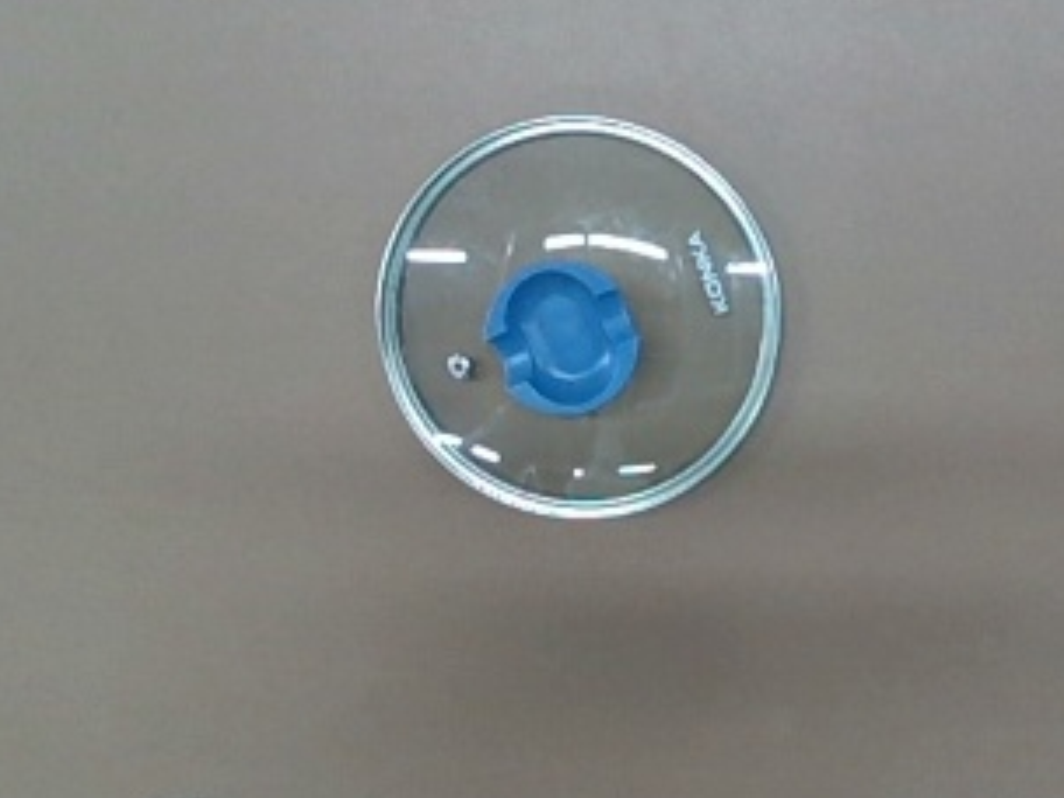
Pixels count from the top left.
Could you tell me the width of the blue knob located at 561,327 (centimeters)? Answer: ~5.2 centimeters
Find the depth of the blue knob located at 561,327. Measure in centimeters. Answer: ~53.1 centimeters
